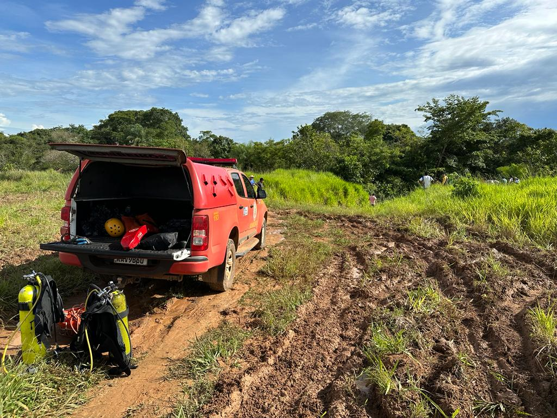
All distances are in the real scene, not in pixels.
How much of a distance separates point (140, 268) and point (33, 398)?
1.55 metres

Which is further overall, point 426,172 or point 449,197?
point 426,172

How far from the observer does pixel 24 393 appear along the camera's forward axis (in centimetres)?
230

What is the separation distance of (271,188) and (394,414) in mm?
15950

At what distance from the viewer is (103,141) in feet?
116

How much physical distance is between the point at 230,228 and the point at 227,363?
6.42ft

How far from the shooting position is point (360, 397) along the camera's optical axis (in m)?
2.49

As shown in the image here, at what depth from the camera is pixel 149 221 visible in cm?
435

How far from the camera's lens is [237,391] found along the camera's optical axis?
8.45 ft

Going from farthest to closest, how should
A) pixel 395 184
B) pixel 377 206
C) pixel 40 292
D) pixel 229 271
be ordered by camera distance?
pixel 395 184, pixel 377 206, pixel 229 271, pixel 40 292

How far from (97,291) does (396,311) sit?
3118 millimetres

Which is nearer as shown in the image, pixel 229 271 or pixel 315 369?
pixel 315 369

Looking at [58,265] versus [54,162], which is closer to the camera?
[58,265]

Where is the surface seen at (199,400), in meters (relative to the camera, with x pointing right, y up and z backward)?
(-0.62, -1.51, -2.49)

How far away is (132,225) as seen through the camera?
4.15m

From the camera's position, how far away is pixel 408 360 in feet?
9.08

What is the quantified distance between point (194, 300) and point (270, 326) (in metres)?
1.33

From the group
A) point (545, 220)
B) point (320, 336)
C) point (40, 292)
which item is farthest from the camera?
point (545, 220)

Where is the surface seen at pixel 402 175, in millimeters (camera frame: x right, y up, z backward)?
(9585, 2580, -24281)

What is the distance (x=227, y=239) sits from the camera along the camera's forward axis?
4.38 m

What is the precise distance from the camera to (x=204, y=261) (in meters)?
3.68

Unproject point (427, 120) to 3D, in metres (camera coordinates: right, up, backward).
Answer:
(11.77, 7.01, -24.83)

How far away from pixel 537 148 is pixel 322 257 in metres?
27.9
